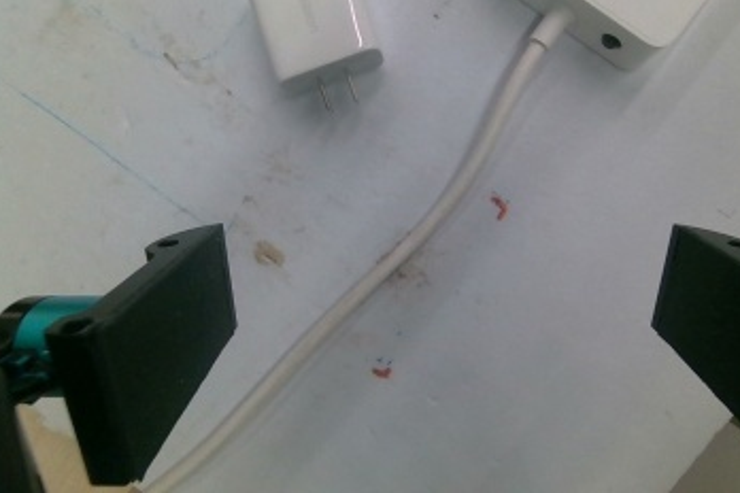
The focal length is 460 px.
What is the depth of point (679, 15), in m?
0.178
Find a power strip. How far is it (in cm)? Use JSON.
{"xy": [632, 18], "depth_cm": 17.9}
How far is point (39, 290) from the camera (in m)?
0.235
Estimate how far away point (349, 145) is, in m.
0.219
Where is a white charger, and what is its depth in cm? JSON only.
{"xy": [313, 13], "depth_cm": 19.1}
